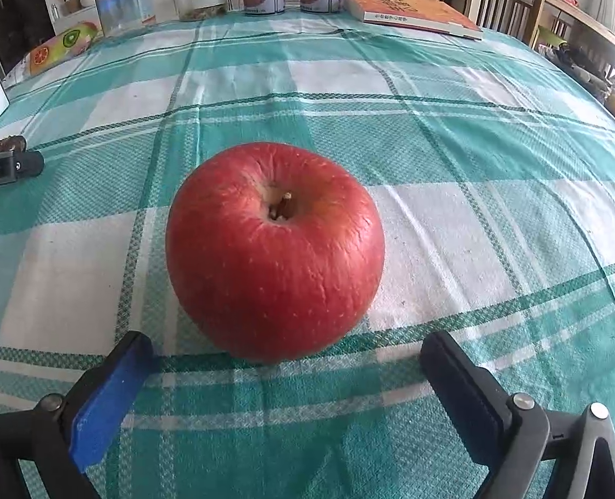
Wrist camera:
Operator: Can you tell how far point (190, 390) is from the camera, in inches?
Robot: Roughly 3.8 in
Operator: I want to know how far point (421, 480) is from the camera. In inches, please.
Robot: Roughly 3.2 in
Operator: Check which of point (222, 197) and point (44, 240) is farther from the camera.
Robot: Point (44, 240)
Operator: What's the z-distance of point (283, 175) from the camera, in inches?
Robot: Roughly 3.4 in
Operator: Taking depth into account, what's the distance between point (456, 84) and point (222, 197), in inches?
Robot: Roughly 10.7 in
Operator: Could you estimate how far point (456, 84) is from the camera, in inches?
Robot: Roughly 9.7 in
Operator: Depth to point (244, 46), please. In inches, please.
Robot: Roughly 11.0 in
